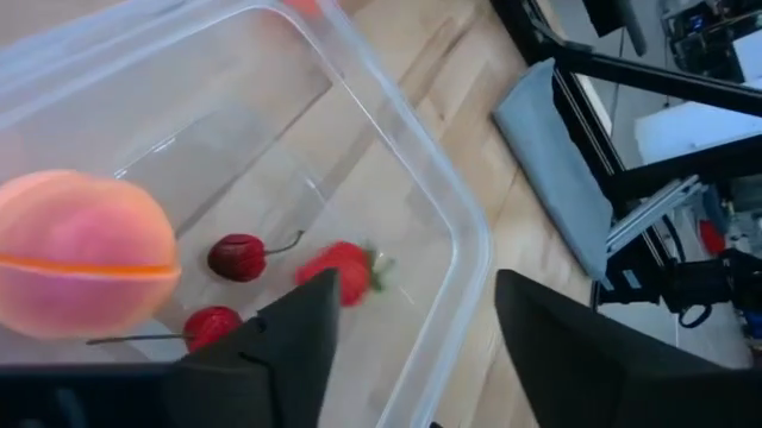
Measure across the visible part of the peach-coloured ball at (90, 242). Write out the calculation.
Physical span ≈ 4.8 cm
Edge pixels: (90, 176), (90, 337)
Span in the image = 337 - 176 = 161 px
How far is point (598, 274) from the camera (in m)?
0.437
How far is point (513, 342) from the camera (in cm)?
9.4
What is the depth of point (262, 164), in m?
0.200
